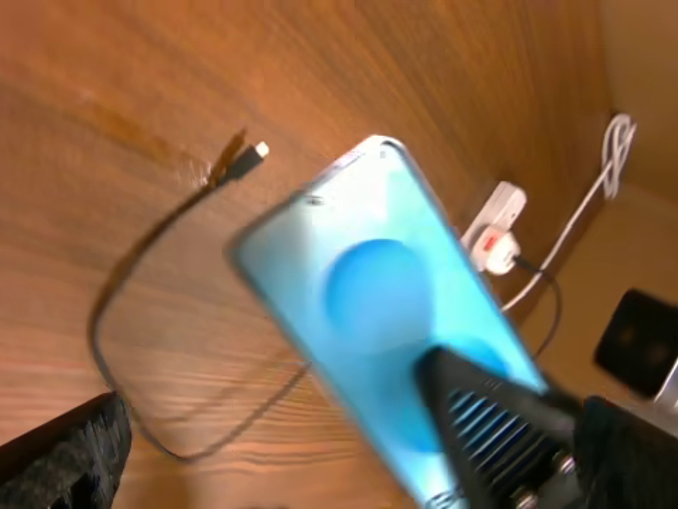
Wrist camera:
Depth check: is the socket seen at 497,228 in front of the phone seen at 379,299 from the camera's point of view? (Y/N)
N
How much is the distance from the socket seen at 497,228 to the point at 495,276? A rough figure will do. Tell me briefly.
It comes to 165 millimetres.
distance camera the point at 619,51
A rough figure will do. Tell me briefly.
It's 554 millimetres away.
farther from camera: the point at 610,477 than the point at 150,395? (Y/N)
N
I'd like the distance from the camera to the point at 14,434. A rough figure will do. Tell me briefly.
It's about 301 millimetres away.
In terms of distance from the camera, does the point at 512,137 exceed the point at 495,276? (Y/N)
N
what depth is the point at 36,372 at
A rough figure will do. Tell me briefly.
Maybe 290 millimetres.
How far is the point at 36,372 located from the phone seen at 379,299? A rough figure will do. Tell me briefly.
roughly 245 millimetres
